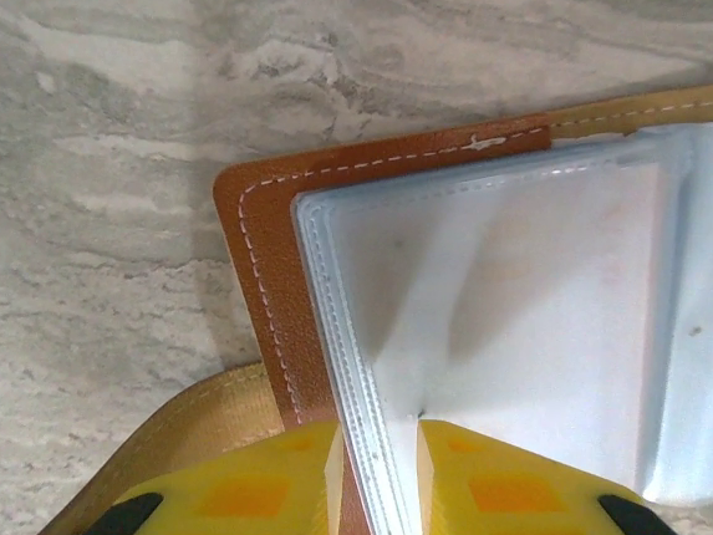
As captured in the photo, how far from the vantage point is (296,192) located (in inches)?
3.26

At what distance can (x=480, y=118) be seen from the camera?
83 mm

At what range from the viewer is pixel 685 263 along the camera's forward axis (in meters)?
0.085

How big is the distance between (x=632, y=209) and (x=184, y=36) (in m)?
0.077

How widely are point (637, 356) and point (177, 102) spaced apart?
0.096 metres

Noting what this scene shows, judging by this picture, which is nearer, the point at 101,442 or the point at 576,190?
the point at 576,190

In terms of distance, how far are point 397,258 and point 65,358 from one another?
0.070m

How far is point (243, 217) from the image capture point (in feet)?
0.276

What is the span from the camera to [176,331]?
9.8 cm

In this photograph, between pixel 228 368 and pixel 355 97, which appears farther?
pixel 228 368

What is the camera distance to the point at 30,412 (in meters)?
0.105

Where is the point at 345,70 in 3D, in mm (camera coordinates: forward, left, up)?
(78, 2, 32)

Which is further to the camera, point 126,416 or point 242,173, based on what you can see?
point 126,416

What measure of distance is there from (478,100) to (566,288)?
0.120ft

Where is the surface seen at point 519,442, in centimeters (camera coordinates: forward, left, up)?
(10.3, -3.5, -3.7)

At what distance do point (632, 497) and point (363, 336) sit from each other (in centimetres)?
4.9

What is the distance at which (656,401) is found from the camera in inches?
3.93

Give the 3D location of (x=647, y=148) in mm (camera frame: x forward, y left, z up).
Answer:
(77, -47, 19)

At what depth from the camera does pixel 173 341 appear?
0.326ft

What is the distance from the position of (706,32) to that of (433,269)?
0.198 feet

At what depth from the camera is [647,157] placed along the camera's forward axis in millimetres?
77
